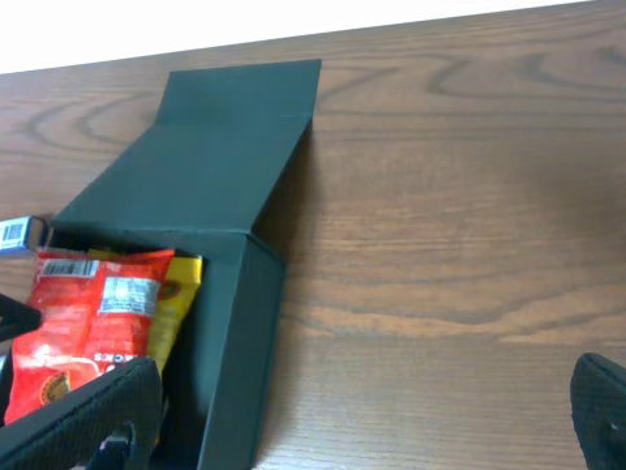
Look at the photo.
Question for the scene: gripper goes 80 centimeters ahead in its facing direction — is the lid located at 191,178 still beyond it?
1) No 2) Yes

1

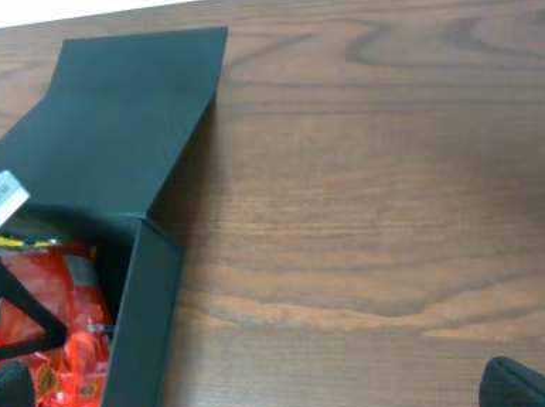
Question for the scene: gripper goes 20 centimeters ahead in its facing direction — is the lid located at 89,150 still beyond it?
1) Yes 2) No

1

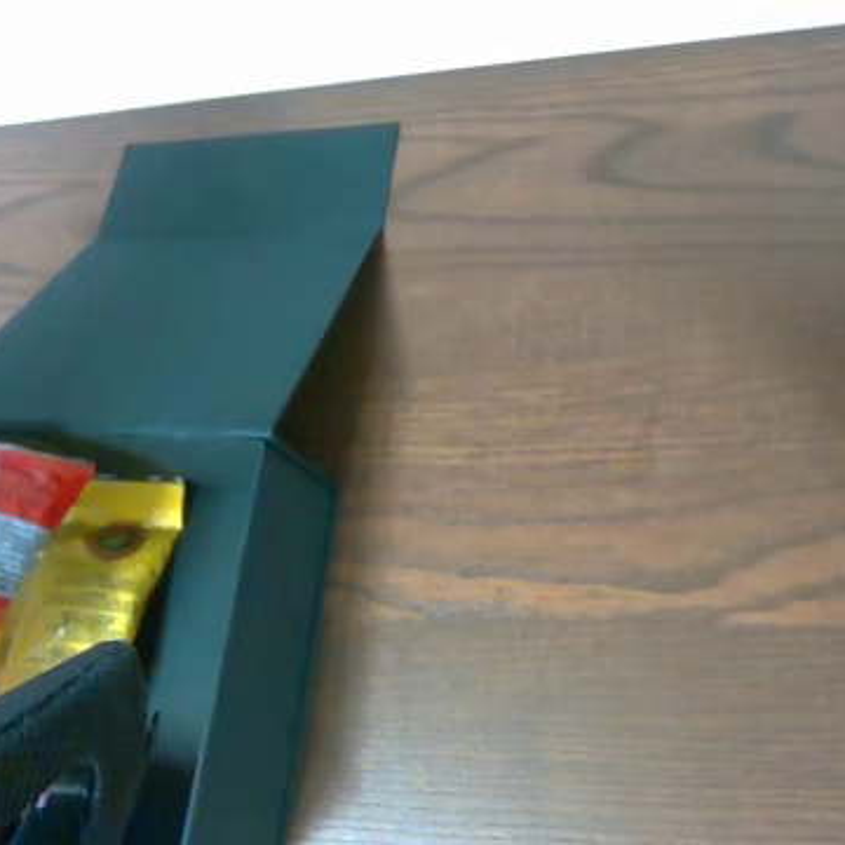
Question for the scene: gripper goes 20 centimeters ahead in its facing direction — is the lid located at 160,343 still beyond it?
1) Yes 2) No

1

